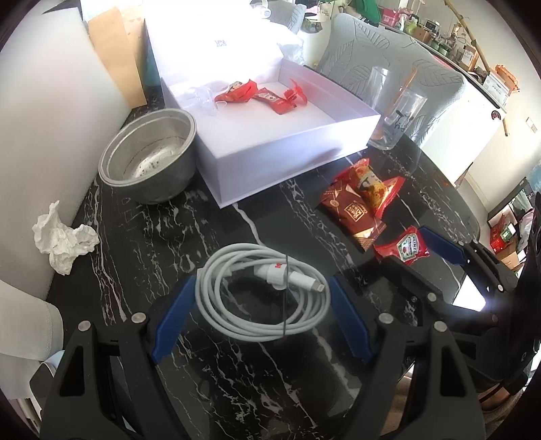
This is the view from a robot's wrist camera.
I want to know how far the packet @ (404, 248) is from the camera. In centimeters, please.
14.3 centimeters or so.
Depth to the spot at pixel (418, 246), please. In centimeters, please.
It's about 14.8 centimeters away.
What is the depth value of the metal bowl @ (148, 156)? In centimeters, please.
Maybe 20.2 centimeters.
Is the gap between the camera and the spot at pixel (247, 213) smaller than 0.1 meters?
No.
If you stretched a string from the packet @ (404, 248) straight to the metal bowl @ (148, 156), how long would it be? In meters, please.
Close to 0.271 meters.
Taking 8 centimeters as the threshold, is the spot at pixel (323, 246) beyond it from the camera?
Yes.
